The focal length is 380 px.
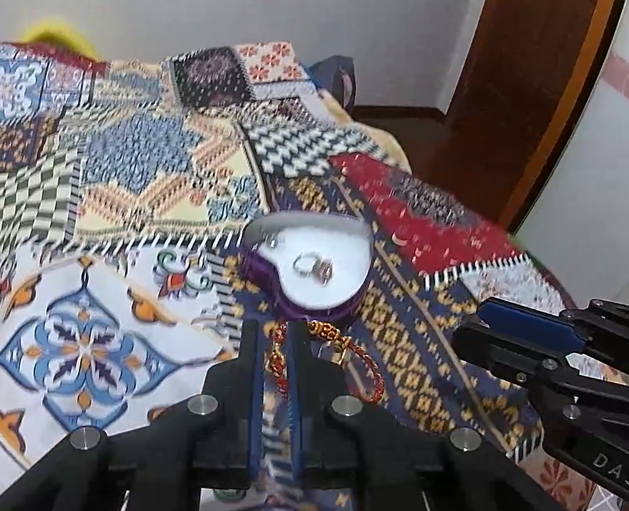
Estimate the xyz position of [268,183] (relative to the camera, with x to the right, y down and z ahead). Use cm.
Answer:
(-4.3, -6.8, 35.6)

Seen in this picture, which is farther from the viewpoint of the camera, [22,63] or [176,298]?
[22,63]

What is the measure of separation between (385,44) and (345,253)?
1.757 meters

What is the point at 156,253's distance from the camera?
0.886 ft

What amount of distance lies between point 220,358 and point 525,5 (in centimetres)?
209.1

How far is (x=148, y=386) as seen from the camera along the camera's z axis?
19.4cm

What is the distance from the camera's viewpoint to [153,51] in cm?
118.9

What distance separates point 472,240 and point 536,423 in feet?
0.631

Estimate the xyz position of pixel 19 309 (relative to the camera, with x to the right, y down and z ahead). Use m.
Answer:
(-0.177, 0.036, 0.180)

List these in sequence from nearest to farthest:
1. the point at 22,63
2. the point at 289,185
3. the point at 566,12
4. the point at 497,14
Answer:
the point at 289,185
the point at 22,63
the point at 566,12
the point at 497,14

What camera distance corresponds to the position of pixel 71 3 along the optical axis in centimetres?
88.9

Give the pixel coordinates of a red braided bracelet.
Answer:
[342, 344]

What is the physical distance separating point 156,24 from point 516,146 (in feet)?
5.742

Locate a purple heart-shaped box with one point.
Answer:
[313,269]

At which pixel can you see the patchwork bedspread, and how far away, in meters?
[78,182], 0.292 meters

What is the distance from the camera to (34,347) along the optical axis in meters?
0.167

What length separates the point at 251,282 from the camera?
11.03 inches

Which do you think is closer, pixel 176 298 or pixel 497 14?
pixel 176 298

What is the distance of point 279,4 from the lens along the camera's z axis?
1.283 m

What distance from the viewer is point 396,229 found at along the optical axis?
0.346 metres
